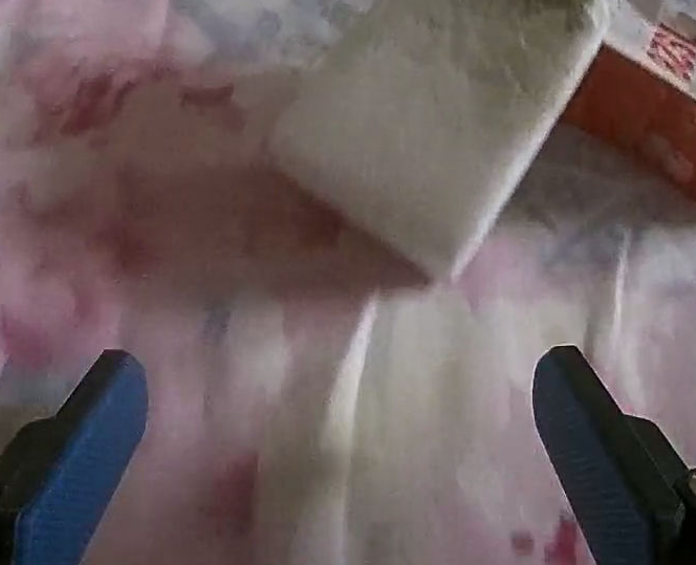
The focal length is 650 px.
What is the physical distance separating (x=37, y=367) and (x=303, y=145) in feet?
0.245

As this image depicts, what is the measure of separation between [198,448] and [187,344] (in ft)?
0.076

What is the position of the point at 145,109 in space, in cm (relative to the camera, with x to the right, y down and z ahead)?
(-5.5, -4.6, 16.4)

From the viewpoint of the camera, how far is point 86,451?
8.9cm

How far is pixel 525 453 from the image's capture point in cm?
13.2

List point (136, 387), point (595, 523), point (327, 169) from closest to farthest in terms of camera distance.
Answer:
point (595, 523)
point (136, 387)
point (327, 169)

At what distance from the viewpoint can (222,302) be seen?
0.141 m

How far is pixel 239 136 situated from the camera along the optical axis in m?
0.163

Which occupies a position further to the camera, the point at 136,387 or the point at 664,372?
the point at 664,372

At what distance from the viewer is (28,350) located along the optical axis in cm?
12.9

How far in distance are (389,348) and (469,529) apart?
0.043m

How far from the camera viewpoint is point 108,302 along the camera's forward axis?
0.137 meters

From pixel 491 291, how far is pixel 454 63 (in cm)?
5.4

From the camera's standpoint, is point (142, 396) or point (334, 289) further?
point (334, 289)

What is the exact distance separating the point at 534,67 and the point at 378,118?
0.116ft

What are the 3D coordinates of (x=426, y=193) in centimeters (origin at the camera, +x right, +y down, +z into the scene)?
(1.5, -1.7, 12.6)

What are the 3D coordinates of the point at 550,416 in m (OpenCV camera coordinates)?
(0.035, 0.024, 0.108)

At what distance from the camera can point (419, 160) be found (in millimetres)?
127

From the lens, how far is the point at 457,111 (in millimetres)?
128

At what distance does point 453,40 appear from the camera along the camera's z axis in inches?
5.12

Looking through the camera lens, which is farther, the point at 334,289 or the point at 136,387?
the point at 334,289

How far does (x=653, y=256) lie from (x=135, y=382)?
0.132 metres

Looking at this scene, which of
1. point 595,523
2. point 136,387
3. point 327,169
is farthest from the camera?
point 327,169
